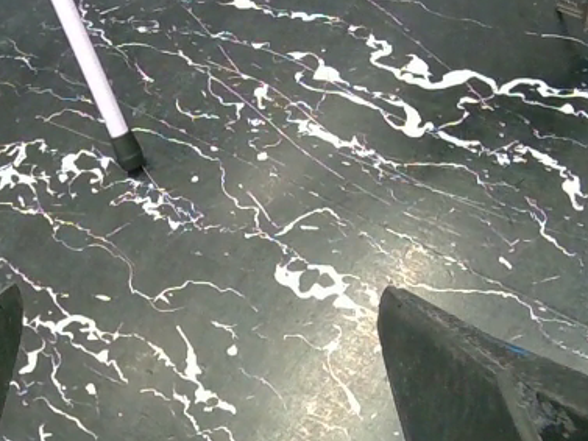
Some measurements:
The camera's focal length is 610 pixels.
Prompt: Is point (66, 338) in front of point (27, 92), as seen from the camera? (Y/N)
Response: Y.

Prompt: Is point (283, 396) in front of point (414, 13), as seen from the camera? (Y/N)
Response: Y.

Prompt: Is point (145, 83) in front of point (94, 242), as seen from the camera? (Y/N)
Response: N.

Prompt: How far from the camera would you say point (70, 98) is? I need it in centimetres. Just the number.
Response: 47.3

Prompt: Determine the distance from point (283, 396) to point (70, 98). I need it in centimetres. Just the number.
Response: 29.2

